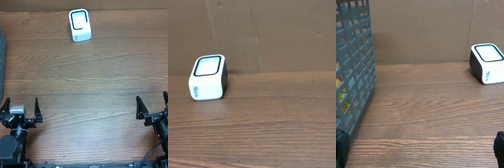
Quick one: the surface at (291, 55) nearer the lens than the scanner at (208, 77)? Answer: No.
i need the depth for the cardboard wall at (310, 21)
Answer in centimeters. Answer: The z-distance from the camera to the cardboard wall at (310, 21) is 54.6 centimetres.
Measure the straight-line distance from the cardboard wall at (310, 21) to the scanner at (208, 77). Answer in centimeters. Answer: Taking depth into account, the cardboard wall at (310, 21) and the scanner at (208, 77) are 32.7 centimetres apart.
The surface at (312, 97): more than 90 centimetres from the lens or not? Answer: No.
